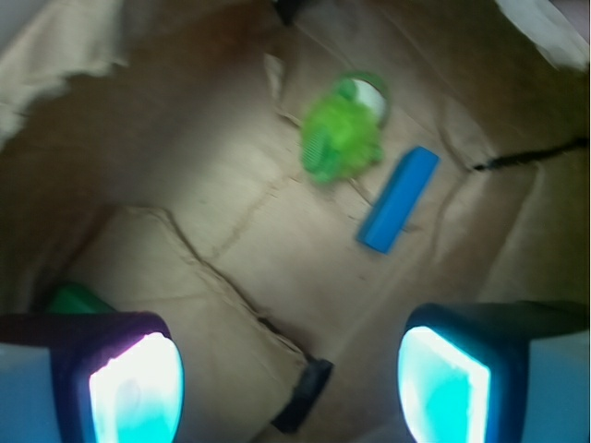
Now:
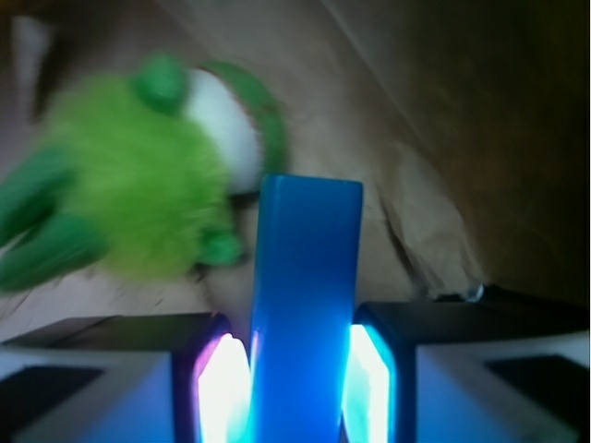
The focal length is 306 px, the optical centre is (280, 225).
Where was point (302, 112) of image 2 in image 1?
[392, 86]
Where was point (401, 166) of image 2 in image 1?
[447, 107]
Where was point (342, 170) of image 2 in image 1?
[416, 114]
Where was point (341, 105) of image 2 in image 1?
[413, 80]
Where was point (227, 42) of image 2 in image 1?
[352, 57]
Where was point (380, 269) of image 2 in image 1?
[441, 163]
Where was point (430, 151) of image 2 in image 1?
[461, 98]
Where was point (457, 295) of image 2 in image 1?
[480, 165]
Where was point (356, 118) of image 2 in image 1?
[422, 86]
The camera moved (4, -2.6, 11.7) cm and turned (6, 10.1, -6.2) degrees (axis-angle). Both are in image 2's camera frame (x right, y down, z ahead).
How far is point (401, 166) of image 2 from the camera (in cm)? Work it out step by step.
Match in image 1: (447, 107)
Lens distortion: too large to triangulate
Depth by eye: about 9.9 cm
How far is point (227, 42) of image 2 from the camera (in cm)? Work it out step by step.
Match in image 1: (352, 57)
Lens distortion: small
Corrected for the turn = (352, 57) rotated by (-6, -10.1, 6.2) degrees = (309, 106)
Shift in x = 309 - 227 = 82 px
Pixels from centre = 309 - 280 = 29 px
Depth = (focal length * move right - pixels from centre * move ahead) / shift = (306 * 4 - 29 * 11.7) / 82 = (1224 - 339.3) / 82 = 884.7 / 82 = 10.8 cm
